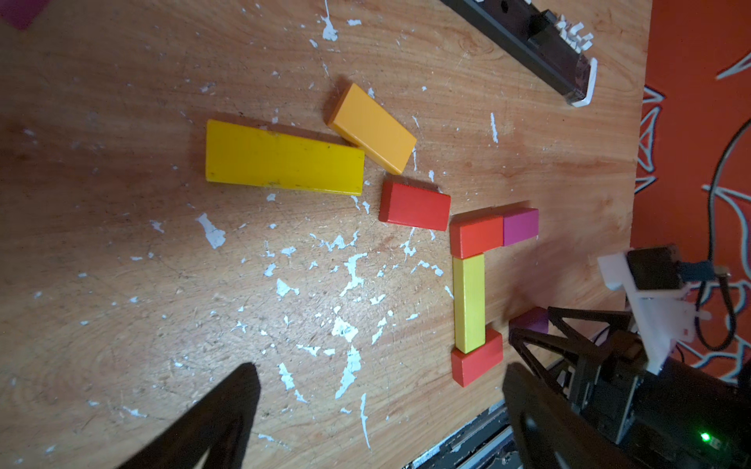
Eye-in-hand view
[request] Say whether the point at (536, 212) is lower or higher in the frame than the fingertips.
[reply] higher
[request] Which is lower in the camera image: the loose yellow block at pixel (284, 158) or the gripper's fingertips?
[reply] the gripper's fingertips
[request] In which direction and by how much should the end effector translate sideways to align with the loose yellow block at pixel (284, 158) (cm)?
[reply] left: 5.5
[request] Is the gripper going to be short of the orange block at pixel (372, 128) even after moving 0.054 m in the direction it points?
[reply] yes
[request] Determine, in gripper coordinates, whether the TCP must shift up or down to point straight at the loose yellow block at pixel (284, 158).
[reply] up
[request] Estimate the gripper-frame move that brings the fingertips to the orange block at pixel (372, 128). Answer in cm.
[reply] left: 0.5, up: 6.3, forward: 12.5
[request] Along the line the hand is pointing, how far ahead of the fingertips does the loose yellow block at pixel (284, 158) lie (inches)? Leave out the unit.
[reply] 3.6
